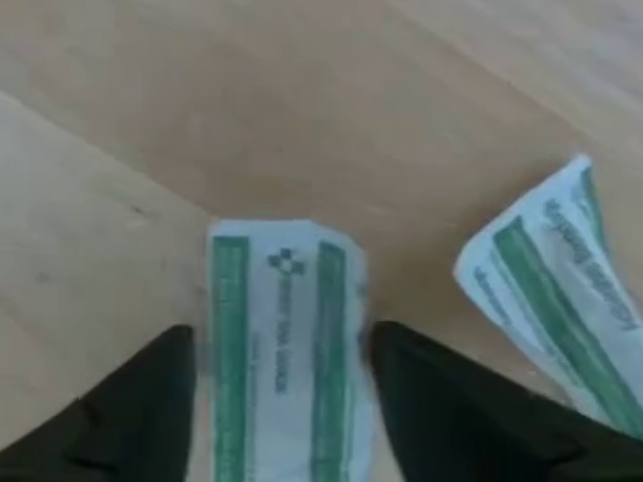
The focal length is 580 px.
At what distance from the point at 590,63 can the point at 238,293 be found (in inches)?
2.79

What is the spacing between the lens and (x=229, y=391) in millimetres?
103

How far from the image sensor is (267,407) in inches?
4.15

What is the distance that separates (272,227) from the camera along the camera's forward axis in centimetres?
9.9

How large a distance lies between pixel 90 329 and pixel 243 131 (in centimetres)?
4.3

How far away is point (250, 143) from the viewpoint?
95mm

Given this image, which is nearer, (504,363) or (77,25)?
(77,25)

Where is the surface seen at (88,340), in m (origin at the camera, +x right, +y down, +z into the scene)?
(-0.040, 0.017, 0.095)

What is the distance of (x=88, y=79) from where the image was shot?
0.088m

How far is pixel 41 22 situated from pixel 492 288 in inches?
3.46

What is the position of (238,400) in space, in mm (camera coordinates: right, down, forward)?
(-15, 29, 104)

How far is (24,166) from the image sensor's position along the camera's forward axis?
0.088 metres

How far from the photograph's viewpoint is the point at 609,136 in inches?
4.25

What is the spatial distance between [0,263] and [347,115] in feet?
0.207

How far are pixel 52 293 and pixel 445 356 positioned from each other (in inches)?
2.53

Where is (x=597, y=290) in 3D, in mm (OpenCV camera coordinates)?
(49, 9, 112)

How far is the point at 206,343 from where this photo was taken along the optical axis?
10.0 centimetres

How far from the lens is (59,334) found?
0.094m

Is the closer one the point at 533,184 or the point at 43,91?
the point at 43,91

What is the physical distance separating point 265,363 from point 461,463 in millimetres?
39
